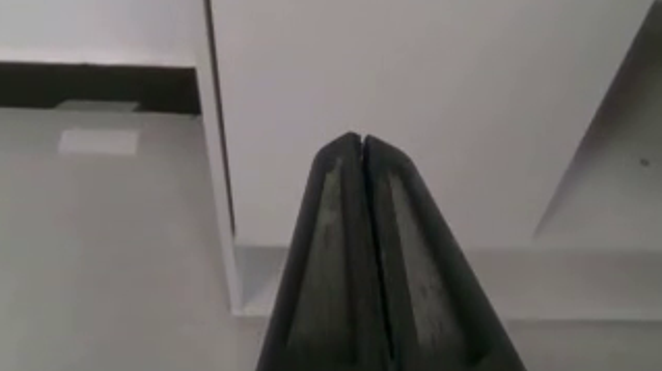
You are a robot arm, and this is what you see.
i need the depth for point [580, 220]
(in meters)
About 0.52 m.
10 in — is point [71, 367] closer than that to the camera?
No.
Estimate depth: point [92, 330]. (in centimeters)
About 56 cm.
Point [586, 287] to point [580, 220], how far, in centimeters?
About 12 cm.
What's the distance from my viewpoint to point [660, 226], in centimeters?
About 52 cm.
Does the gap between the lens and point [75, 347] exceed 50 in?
No.
